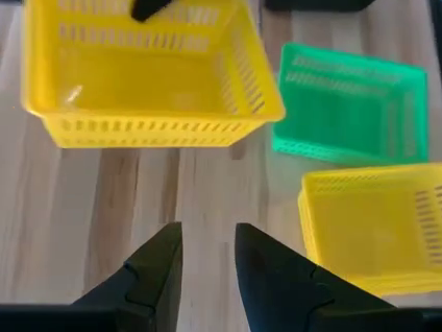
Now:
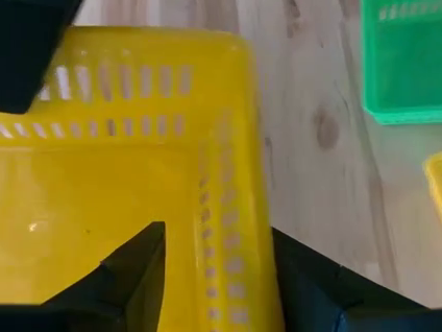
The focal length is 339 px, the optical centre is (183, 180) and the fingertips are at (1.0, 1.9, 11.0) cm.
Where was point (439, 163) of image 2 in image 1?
[310, 179]
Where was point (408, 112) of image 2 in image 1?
[297, 142]
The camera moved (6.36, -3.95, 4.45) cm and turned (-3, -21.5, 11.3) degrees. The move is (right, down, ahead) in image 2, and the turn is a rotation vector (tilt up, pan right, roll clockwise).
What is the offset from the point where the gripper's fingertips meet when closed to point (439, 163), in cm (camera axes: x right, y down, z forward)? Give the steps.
Match in image 1: (310, 179)
Lens distortion: small
With the camera's turn undone = (310, 179) rotated by (3, 21.5, -11.3) degrees = (483, 112)
Disparity in y = 112 - 163 = -51 px
Pixels from centre = 112 - 180 = -68 px
Depth = (focal length × move down - pixels from centre × move ahead) / disparity = (339 × (-3.95) - (-68) × 4.45) / (-51) = (-1339.05 - (-302.6)) / (-51) = -1036.45 / (-51) = 20.3 cm
Right of the camera ≈ 15.5 cm
Down from the camera ≈ -1.0 cm
Offset = (right, down, depth) - fingertips = (15.5, -1.0, 20.3) - (1.0, 1.9, 11.0) = (14.5, -2.9, 9.3) cm
Would the fingertips close on that exact spot? no
